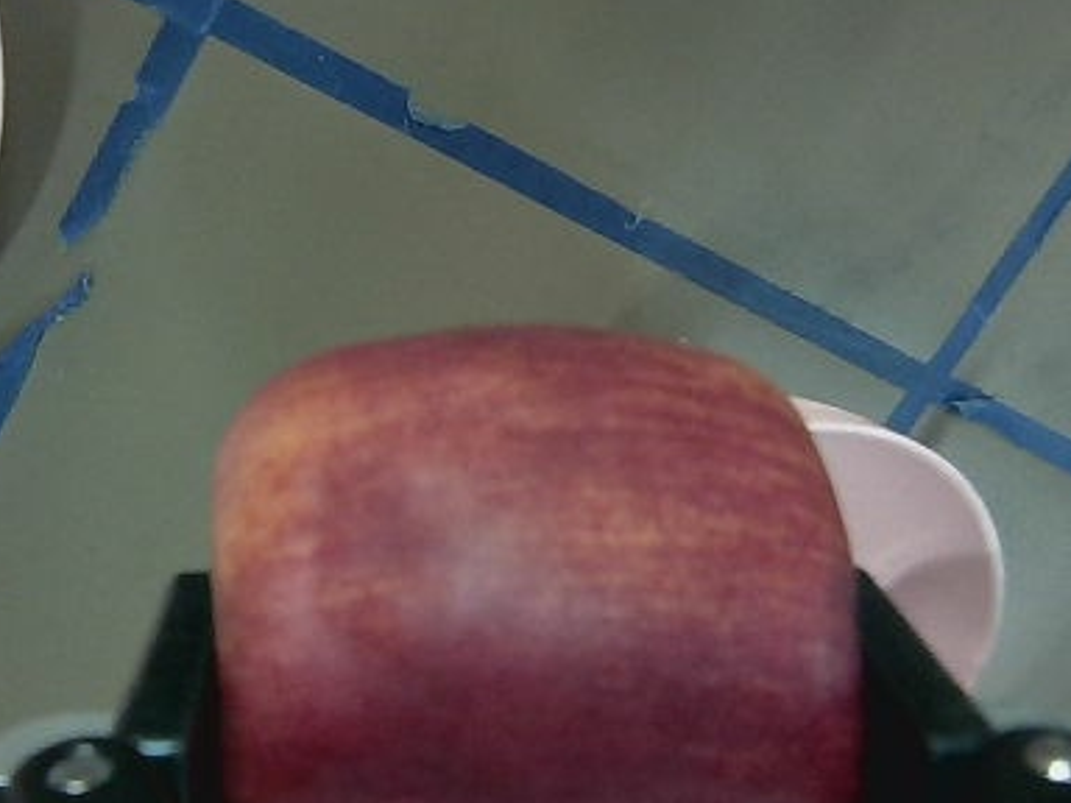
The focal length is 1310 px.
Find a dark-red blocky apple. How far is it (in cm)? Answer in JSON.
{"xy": [542, 651], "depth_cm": 12.3}
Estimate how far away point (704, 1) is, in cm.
31.9
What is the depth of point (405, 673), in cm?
12.3
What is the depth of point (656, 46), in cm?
32.0
